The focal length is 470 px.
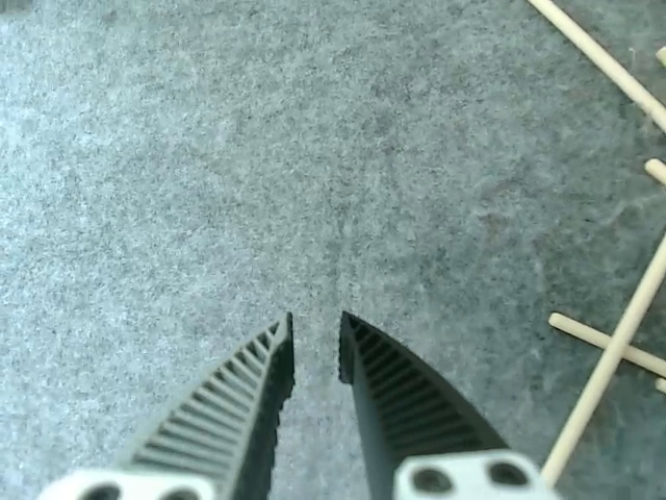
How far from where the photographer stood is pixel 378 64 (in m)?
0.221

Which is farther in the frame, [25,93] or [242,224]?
[25,93]

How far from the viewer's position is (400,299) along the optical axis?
20.1 centimetres

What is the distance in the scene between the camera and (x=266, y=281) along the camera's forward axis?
8.54 inches

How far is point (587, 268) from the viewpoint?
187 mm

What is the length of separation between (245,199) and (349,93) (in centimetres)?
7.0

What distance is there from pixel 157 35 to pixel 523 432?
0.858ft

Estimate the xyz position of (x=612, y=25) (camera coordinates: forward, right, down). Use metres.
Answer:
(0.201, 0.121, -0.097)

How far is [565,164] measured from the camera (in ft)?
0.642

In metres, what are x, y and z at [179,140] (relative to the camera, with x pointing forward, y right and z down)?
(0.240, -0.077, -0.057)

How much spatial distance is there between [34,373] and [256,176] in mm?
150

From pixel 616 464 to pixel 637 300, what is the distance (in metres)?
0.061

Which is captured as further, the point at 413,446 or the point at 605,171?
the point at 605,171

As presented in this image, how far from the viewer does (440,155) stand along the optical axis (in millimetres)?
208

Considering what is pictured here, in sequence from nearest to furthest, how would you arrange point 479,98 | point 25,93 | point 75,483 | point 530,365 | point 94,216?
point 75,483, point 530,365, point 479,98, point 94,216, point 25,93

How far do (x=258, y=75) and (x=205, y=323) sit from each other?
4.92 inches

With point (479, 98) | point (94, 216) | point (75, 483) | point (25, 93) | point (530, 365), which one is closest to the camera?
point (75, 483)

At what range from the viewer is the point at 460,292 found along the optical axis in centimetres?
19.6

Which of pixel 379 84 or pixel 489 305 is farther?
pixel 379 84

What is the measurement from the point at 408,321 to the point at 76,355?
164 millimetres

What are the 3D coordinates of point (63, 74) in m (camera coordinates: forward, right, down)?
(0.265, -0.150, -0.099)

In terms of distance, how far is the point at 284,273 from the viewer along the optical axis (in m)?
0.215

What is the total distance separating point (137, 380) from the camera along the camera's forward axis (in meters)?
0.224
